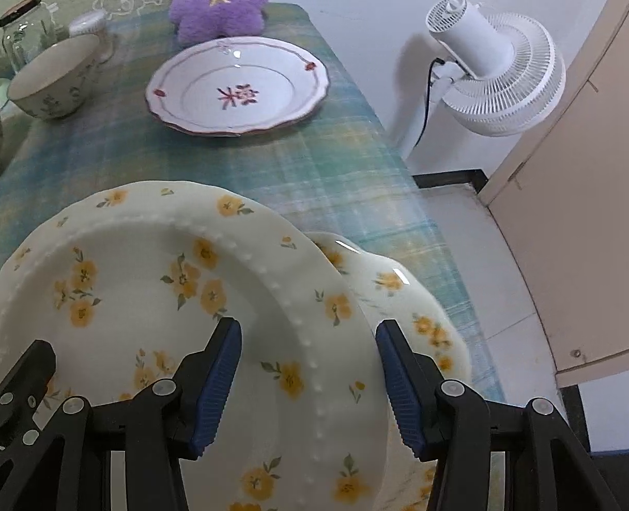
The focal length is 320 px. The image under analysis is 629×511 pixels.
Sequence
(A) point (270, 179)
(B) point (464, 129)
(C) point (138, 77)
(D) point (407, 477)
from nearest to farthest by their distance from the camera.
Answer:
(D) point (407, 477) < (A) point (270, 179) < (C) point (138, 77) < (B) point (464, 129)

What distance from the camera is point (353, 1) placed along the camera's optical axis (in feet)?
1.491

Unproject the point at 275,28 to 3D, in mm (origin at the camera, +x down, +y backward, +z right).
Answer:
(-325, -370, -54)

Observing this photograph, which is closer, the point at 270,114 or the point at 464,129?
the point at 270,114

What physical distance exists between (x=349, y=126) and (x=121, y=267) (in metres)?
0.236

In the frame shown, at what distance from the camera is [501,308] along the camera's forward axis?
1020 millimetres

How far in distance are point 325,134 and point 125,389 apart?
25.5 cm

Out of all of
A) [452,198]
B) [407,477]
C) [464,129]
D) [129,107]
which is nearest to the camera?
[407,477]

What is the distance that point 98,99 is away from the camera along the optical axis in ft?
0.903

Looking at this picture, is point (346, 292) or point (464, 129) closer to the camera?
point (346, 292)

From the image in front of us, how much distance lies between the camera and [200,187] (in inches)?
5.55

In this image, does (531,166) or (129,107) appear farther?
(531,166)

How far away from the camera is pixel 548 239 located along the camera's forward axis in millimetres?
925

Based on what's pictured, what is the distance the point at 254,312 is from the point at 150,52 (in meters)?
0.406

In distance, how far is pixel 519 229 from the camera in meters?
1.063

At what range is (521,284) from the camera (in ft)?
3.517

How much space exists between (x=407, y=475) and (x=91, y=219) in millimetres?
222

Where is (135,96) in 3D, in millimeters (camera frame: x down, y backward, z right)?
(-174, -279, -198)

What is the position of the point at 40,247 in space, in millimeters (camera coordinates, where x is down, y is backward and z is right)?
(-3, -117, -139)

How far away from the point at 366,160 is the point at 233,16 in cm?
26.9

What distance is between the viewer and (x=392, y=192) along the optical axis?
0.255m

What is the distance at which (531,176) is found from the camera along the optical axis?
937 millimetres

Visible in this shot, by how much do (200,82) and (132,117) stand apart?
8.1 cm
